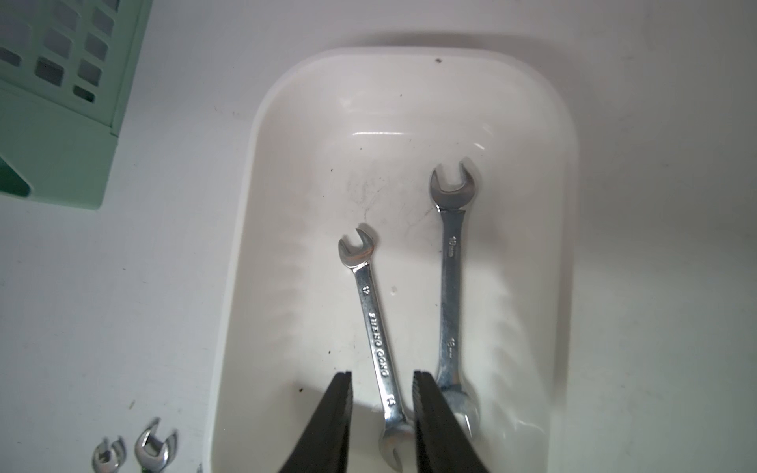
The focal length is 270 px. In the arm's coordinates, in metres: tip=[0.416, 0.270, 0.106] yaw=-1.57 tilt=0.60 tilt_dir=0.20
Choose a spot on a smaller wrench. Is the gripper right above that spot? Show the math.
Smaller wrench: at (373, 327)
Spot straight below the gripper: (396, 330)
Gap right in the image ≈ -0.015 m
Gap up in the image ≈ 0.001 m
Image right, in the arm's axes = (cos(yaw), sin(yaw)) = (cos(-1.57), sin(-1.57)) = (0.001, -1.000)
Image up, in the arm's axes = (-sin(yaw), cos(yaw)) = (1.000, 0.001)
Move = gap right × image right + gap up × image up = -0.015 × (0.001, -1.000) + 0.001 × (1.000, 0.001) = (0.001, 0.015) m
Goal = tip + move = (0.416, 0.270) + (0.001, 0.015) = (0.417, 0.285) m
Distance to move = √(0.001² + 0.015²) = 0.015 m
Lined up (within 0.02 m)? 0.015 < 0.02, so yes
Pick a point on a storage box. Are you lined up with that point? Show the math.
Storage box: at (369, 164)
Spot straight below the gripper: (396, 330)
Gap right in the image ≈ -0.020 m
Gap up in the image ≈ 0.111 m
Image right, in the arm's axes = (cos(yaw), sin(yaw)) = (cos(-1.57), sin(-1.57)) = (0.001, -1.000)
Image up, in the arm's axes = (-sin(yaw), cos(yaw)) = (1.000, 0.001)
Move = gap right × image right + gap up × image up = -0.020 × (0.001, -1.000) + 0.111 × (1.000, 0.001) = (0.111, 0.020) m
Goal = tip + move = (0.416, 0.270) + (0.111, 0.020) = (0.527, 0.290) m
Distance to move = √(0.111² + 0.020²) = 0.113 m
Lined up (within 0.02 m)? 0.113 ≥ 0.02, so no
